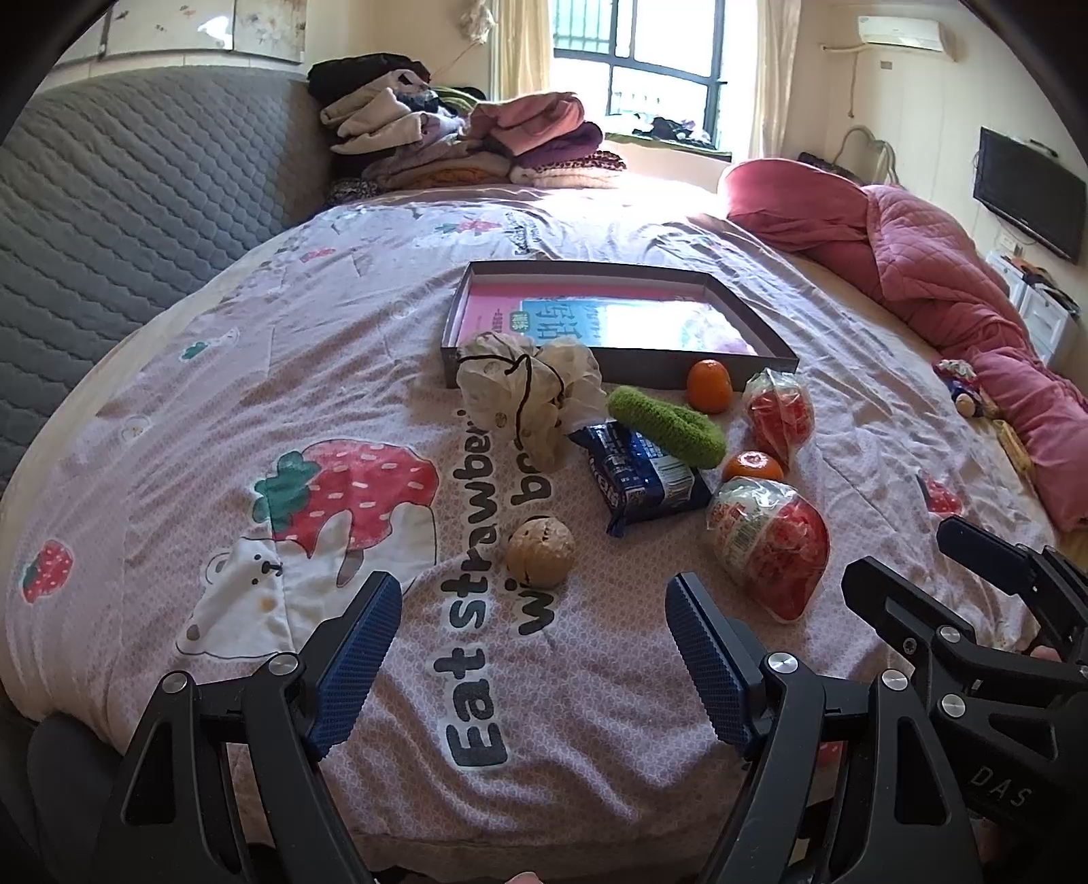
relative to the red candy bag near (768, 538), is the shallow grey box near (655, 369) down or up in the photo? Up.
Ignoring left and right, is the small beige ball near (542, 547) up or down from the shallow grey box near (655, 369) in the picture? Down.
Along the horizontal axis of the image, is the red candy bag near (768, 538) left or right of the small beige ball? Right.
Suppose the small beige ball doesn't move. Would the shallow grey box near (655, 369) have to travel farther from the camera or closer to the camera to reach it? Closer.
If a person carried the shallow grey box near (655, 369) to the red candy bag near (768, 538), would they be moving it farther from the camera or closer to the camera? Closer.
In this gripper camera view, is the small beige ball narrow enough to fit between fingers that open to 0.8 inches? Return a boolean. False
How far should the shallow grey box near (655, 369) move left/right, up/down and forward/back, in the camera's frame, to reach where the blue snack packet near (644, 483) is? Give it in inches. 1.4 inches to the left; 3.2 inches down; 3.8 inches back.
